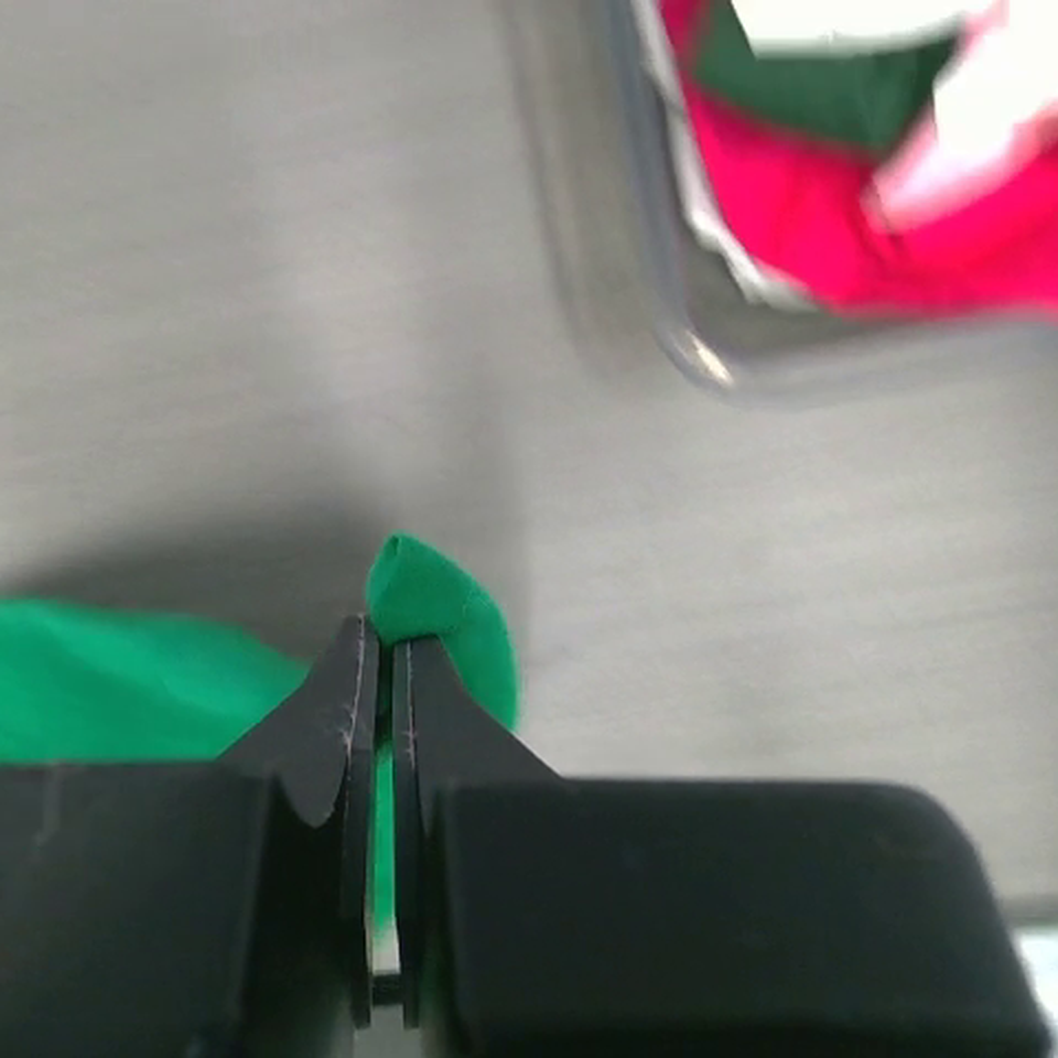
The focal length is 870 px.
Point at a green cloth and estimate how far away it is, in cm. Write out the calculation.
Position in the image: (854, 100)
Edge pixels: (696, 61), (931, 98)
Span in the image = √((931 − 696)² + (98 − 61)²) = 238 px
Physical span ≈ 7.7 cm
Depth = focal length × physical span / span in the image = 870 × 7.7 / 238 = 28.1 cm
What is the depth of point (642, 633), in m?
0.41
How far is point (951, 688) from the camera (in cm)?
39.6
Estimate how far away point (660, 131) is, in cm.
37.6
